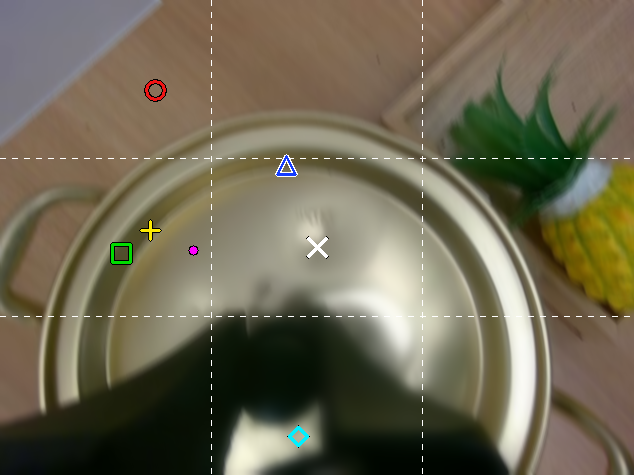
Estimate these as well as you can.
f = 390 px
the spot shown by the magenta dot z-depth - 143 mm.
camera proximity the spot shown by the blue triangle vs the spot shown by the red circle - The spot shown by the blue triangle.
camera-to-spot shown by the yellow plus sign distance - 139 mm.
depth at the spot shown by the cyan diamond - 134 mm.
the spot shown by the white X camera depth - 142 mm.
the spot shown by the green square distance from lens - 136 mm.
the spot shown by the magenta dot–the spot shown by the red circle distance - 131 mm.
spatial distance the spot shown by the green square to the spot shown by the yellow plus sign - 13 mm.
